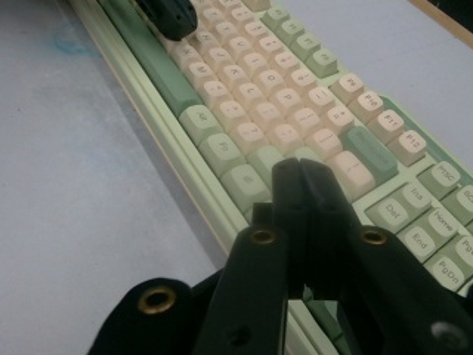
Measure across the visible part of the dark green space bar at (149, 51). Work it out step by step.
Physical size ≈ 1.7 cm
Opposite edges: (137, 60), (159, 45)
Apparent size = √((159 − 137)² + (60 − 45)²) = 27 px
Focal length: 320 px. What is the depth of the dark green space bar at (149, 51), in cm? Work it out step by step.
Depth = focal length × physical size / apparent size = 320 × 1.7 / 27 = 20.1 cm
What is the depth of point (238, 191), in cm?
15.8
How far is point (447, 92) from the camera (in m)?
0.313
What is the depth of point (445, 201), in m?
0.184
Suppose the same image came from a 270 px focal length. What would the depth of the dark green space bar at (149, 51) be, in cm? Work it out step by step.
Depth = focal length × physical size / apparent size = 270 × 1.7 / 27 = 17.0 cm
